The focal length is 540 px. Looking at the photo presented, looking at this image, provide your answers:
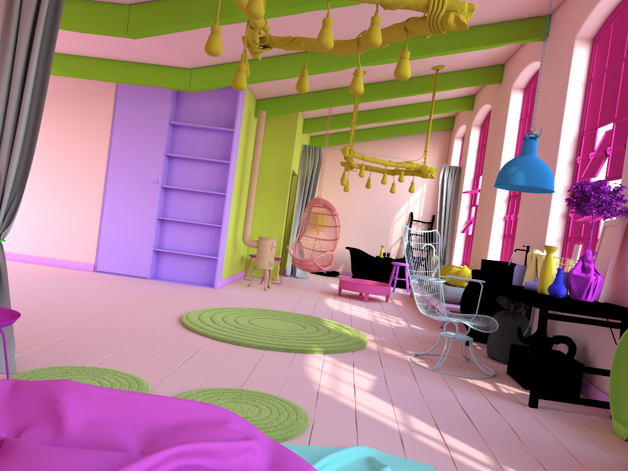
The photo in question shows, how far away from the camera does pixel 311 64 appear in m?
7.01

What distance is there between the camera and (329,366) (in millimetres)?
4400

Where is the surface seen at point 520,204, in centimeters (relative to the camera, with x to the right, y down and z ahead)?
(267, -48, 702)

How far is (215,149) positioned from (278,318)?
10.9ft

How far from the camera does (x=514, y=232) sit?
308 inches

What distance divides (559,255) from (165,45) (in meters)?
5.02

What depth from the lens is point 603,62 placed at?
18.5ft

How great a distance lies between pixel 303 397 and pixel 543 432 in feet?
5.04

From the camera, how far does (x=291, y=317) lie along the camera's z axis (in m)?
6.10

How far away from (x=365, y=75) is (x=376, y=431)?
21.5ft

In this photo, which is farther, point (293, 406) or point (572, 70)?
point (572, 70)

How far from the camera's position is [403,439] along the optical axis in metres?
3.01

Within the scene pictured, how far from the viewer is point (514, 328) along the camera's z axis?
5.39m

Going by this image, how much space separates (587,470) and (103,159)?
727 centimetres

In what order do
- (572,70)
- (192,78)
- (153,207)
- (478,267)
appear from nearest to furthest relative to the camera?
1. (572,70)
2. (192,78)
3. (153,207)
4. (478,267)

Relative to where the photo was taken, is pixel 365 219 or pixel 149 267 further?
pixel 365 219

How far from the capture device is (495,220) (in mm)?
8303

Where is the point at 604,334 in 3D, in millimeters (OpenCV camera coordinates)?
(2354, 752, 4410)

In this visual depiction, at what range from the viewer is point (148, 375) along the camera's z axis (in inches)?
140

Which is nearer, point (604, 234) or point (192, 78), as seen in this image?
point (604, 234)

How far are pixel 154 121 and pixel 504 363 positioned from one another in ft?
18.9

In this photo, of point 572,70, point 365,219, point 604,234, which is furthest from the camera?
point 365,219

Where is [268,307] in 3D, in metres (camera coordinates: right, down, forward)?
(-0.58, 0.84, 6.95)
